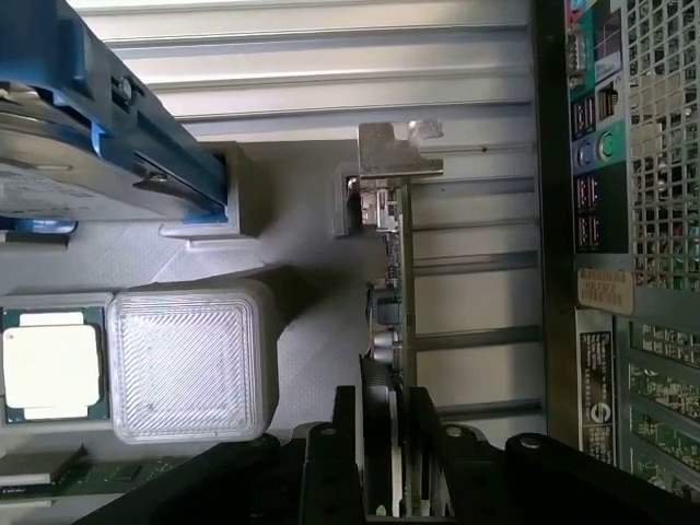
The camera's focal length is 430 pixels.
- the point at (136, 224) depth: 211 mm
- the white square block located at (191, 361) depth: 74 mm
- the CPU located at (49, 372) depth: 196 mm
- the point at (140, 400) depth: 74 mm
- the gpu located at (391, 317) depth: 145 mm
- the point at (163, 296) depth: 74 mm
